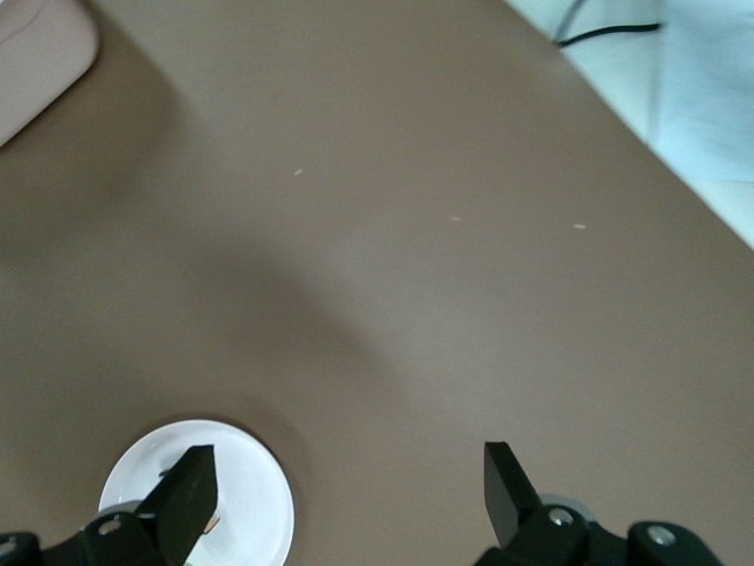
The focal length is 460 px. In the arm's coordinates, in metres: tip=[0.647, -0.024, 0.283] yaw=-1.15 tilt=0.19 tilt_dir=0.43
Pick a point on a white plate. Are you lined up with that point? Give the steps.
White plate: pixel (252, 535)
Where the gripper would land: (367, 368)
Gap right in the image ≈ -0.111 m
Gap up in the image ≈ -0.157 m
Image right, in the arm's axes = (cos(yaw), sin(yaw)) = (cos(-1.15), sin(-1.15)) = (0.408, -0.913)
Image up, in the arm's axes = (-sin(yaw), cos(yaw)) = (0.913, 0.408)
Move = gap right * image right + gap up * image up = -0.111 * (0.408, -0.913) + (-0.157) * (0.913, 0.408) = (-0.189, 0.037) m
New position = tip + move = (0.647, -0.024) + (-0.189, 0.037) = (0.458, 0.013) m
Distance to move = sqrt((-0.189)^2 + 0.037^2) = 0.193 m
Lined up (within 0.02 m)? 0.193 >= 0.02, so no
